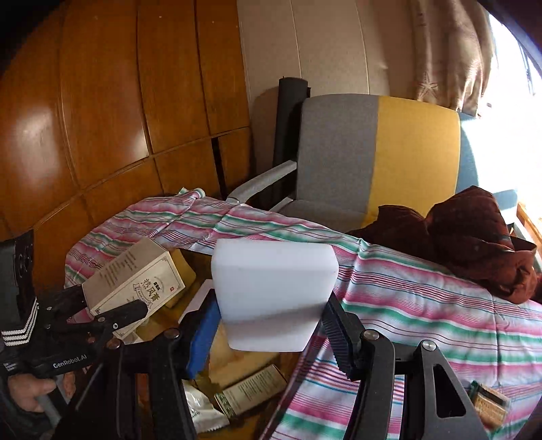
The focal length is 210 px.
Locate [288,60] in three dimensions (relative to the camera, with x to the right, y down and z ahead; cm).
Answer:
(10.9, -107.4, 91.8)

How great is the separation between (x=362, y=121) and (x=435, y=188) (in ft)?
1.372

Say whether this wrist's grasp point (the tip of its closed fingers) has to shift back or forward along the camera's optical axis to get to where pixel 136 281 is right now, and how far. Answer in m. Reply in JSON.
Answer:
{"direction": "forward", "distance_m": 0.025}

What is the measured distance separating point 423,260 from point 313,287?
384 mm

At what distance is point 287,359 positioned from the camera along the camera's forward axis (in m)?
0.188

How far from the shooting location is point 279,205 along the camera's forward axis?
3.371 feet

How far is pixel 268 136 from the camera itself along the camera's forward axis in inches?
51.09

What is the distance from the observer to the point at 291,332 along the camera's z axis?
12.3cm

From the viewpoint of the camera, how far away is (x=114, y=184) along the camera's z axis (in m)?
0.689

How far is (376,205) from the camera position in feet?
2.675

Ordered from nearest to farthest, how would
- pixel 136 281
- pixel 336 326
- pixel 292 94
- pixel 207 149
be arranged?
pixel 336 326 → pixel 136 281 → pixel 292 94 → pixel 207 149

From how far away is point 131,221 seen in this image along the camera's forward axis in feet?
1.984

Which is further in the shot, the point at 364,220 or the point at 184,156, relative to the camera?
the point at 184,156

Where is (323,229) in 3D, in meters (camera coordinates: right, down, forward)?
(0.115, -0.019, 0.443)

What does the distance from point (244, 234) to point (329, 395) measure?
1.177 ft

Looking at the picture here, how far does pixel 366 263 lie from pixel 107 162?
0.968m

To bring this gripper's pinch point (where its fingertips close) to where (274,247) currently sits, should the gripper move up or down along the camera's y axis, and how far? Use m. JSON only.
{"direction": "up", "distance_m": 0.032}

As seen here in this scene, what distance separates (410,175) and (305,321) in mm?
845

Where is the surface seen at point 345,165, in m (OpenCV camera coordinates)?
(0.333, -0.321, 0.839)

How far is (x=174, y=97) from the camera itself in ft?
2.587

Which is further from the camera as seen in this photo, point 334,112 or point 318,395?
point 334,112

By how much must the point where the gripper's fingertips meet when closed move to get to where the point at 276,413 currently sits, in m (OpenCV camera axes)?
(0.004, 0.115, 0.003)

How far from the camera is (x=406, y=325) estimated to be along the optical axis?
0.235m

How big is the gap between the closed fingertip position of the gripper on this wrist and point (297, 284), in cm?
4.0

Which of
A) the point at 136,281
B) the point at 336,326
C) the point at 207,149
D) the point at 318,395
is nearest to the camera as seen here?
the point at 336,326

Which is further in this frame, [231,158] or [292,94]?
[231,158]

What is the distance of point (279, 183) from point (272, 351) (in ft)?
3.541
